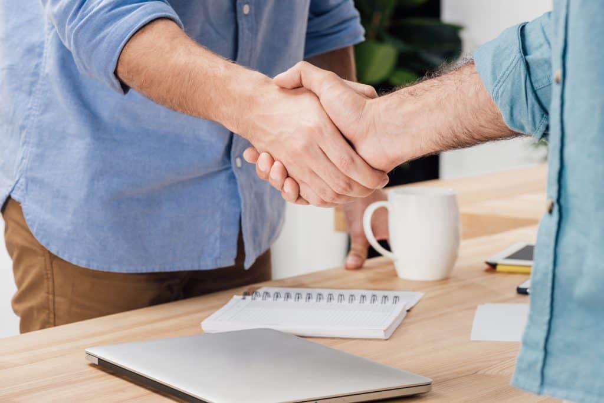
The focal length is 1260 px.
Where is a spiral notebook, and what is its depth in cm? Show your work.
Pixel: (315, 312)
Endpoints: (201, 323), (419, 300)
Size in pixels = √((419 - 201)² + (323 - 300)²) = 219 px
Real size ≈ 21.1 cm
Depth = focal length · real size / size in pixels = 1260 · 21.1 / 219 = 121.4 cm
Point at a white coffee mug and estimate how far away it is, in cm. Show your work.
Pixel: (420, 231)
Endpoints: (404, 188), (436, 278)
Size in pixels = √((436 - 404)² + (278 - 188)²) = 96 px
Real size ≈ 10.4 cm
Depth = focal length · real size / size in pixels = 1260 · 10.4 / 96 = 136.5 cm
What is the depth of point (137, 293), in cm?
141.9
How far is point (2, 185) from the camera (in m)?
1.428
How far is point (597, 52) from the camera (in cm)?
89.7
